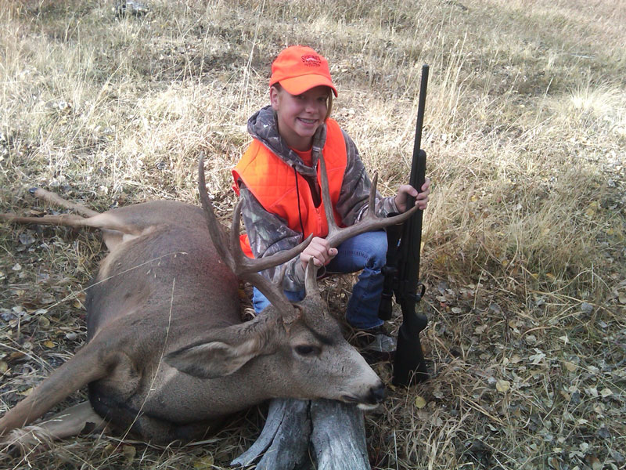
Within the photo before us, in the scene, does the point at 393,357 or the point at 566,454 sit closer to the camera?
the point at 566,454

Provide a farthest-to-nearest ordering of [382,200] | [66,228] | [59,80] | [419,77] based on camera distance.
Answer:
[419,77], [59,80], [66,228], [382,200]

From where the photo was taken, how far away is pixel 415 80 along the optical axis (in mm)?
7520

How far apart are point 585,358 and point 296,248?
234 cm

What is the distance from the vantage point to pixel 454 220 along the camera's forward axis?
5.11 meters

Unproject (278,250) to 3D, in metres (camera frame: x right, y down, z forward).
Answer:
(-0.21, 0.10, 3.49)

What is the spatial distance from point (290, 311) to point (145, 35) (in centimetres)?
594

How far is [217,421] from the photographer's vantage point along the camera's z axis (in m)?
3.25

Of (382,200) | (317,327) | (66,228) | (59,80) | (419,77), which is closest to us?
(317,327)

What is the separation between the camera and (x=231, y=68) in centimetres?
726

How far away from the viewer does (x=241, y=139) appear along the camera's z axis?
5957 millimetres

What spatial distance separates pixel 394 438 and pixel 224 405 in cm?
100

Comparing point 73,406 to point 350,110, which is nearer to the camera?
point 73,406

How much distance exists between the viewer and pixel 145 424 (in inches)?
122

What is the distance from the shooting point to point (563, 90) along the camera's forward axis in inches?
334

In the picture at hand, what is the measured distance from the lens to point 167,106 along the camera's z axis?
20.2 ft

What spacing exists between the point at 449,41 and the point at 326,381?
760cm

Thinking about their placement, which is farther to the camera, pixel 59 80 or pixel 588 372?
pixel 59 80

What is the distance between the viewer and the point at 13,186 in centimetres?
495

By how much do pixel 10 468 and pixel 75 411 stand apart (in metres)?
0.45

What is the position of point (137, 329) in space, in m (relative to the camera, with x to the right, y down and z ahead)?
(-1.04, 0.56, 3.30)

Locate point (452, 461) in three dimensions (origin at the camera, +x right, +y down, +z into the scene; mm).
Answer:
(778, 1262, 3115)

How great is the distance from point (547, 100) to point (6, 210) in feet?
22.1
